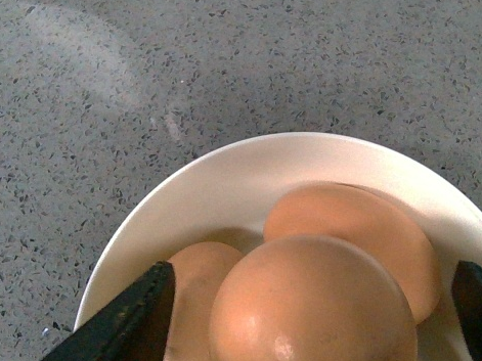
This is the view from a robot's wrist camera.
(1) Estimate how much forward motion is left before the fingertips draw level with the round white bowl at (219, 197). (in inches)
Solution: around 1.2 inches
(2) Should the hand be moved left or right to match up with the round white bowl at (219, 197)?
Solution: left
